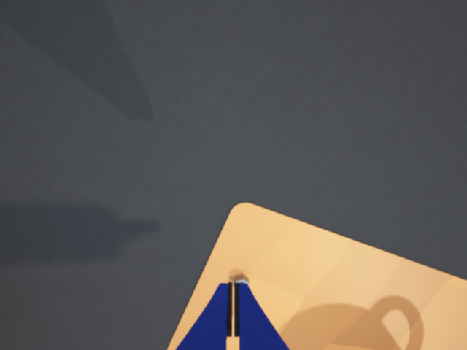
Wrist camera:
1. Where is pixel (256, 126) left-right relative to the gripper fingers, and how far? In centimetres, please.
right 1.2
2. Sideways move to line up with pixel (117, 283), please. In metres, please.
left 0.082
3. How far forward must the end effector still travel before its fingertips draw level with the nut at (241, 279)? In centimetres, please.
5.7
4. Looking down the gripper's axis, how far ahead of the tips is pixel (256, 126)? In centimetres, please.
5.8
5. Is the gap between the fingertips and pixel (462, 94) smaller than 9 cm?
nope
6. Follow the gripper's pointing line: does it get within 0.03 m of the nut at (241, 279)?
nope
